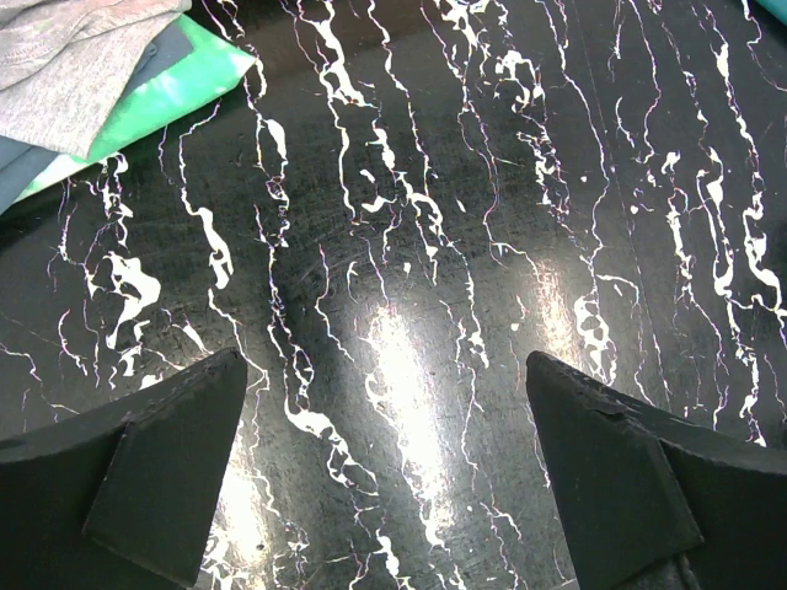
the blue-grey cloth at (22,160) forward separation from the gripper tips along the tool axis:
5.5 in
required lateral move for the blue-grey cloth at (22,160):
Left
